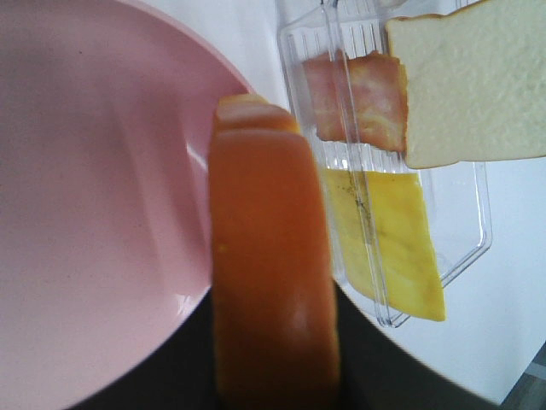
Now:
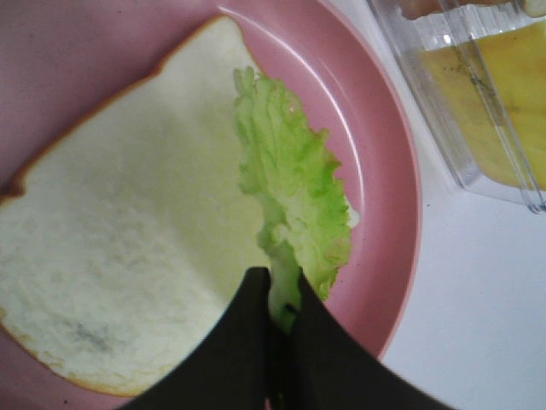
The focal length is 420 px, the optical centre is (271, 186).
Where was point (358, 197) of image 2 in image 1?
hidden
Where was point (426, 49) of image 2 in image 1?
[328, 167]
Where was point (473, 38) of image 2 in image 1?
[364, 169]
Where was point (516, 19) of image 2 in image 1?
[397, 165]
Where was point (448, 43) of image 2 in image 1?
[345, 167]
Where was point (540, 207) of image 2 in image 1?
[386, 320]
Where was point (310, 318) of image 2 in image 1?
on the gripper
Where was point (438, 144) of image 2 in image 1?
hidden
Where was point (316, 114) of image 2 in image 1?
hidden
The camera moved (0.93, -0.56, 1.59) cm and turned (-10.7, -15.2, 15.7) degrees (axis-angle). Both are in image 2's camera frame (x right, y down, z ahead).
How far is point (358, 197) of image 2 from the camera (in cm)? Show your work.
Match in image 1: hidden, so can't triangulate
Depth ~ 20.7 cm
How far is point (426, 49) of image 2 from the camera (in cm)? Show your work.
Match in image 1: (328, 167)
Lens distortion: small
With the camera's turn undone = (328, 167) rotated by (10.7, 15.2, -15.7) degrees = (431, 50)
Disparity in x = 431 - 426 = 5 px, too small to triangulate
Depth ~ 20.3 cm
